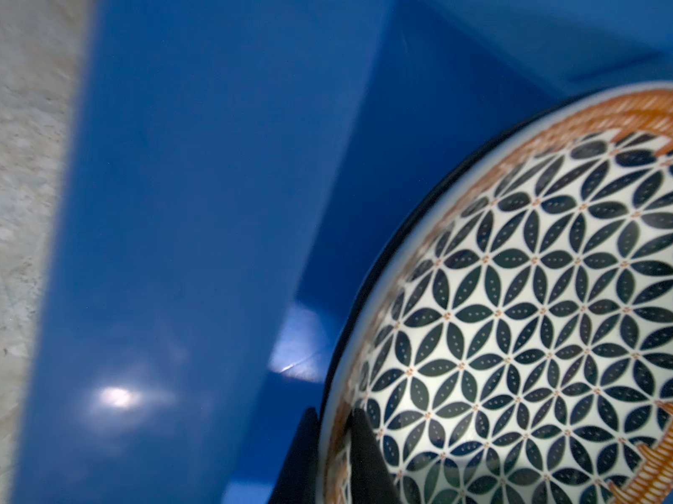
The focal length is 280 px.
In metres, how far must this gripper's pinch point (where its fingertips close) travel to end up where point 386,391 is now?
0.036

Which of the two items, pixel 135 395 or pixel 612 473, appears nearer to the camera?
pixel 135 395

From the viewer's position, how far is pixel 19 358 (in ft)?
0.355

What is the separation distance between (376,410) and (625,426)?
14.0cm

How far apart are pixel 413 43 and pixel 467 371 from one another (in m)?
0.132

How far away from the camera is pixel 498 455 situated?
146 mm

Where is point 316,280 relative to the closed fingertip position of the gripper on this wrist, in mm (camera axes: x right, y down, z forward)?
(-6, -41, 30)

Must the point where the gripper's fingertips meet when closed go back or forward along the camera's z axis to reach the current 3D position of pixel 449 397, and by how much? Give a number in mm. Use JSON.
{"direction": "forward", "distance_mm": 40}

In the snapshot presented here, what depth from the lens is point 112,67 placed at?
0.312ft

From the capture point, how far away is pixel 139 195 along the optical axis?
105mm

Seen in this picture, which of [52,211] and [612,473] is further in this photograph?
[612,473]

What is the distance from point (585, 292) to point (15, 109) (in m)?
0.241

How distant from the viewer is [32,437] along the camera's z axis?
0.116 metres

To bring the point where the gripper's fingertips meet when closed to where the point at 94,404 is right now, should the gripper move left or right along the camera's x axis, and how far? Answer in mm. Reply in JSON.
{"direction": "left", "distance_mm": 102}

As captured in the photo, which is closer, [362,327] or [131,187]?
[362,327]

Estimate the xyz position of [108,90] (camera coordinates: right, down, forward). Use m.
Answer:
(-0.078, -0.052, 0.096)

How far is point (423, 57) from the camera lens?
111mm

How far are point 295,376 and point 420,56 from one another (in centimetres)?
13.6

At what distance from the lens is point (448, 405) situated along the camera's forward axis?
13.3 cm

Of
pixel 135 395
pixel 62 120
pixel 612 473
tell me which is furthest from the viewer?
pixel 612 473

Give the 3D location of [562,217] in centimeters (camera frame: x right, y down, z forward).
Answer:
(9.6, -1.3, 12.3)

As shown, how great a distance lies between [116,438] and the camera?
0.407ft

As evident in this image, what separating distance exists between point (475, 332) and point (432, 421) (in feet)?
0.144

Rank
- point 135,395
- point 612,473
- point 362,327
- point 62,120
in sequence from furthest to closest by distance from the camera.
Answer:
point 612,473 → point 135,395 → point 62,120 → point 362,327

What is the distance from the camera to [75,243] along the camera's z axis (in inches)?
4.10

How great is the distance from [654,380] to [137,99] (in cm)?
26.3

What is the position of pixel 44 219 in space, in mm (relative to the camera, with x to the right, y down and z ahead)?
(-107, -11, 101)
